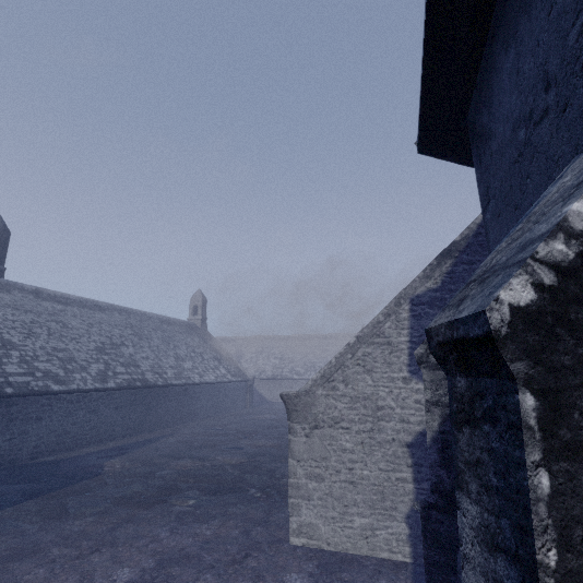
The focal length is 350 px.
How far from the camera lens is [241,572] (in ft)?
23.1

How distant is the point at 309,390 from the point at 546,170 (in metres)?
7.03

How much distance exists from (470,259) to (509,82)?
580 cm

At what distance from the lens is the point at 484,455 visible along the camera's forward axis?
5.29 ft

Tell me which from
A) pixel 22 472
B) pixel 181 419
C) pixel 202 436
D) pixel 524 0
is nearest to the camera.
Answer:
pixel 524 0

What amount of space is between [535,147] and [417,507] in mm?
4260

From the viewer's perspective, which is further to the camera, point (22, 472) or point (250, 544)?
point (22, 472)

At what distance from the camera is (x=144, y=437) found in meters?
20.5

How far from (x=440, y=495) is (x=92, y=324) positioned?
24459 millimetres

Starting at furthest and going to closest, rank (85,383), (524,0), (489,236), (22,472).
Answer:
(85,383) → (22,472) → (489,236) → (524,0)

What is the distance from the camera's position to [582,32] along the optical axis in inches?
85.0

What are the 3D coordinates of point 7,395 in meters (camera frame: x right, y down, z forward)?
(-11.72, 4.28, 13.72)

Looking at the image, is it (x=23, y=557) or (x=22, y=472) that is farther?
(x=22, y=472)

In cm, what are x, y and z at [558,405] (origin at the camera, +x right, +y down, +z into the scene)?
(97, 42, 137)

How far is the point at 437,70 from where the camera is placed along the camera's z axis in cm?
411

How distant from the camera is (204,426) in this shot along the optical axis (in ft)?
81.4

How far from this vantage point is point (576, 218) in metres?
1.54

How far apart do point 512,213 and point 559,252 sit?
2547 mm

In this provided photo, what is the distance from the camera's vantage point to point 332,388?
8.70 meters

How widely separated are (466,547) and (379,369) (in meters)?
6.93

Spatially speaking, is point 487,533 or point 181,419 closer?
point 487,533

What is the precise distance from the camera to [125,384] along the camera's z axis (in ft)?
66.3

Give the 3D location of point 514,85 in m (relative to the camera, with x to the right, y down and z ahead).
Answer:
(2.02, -1.88, 3.27)
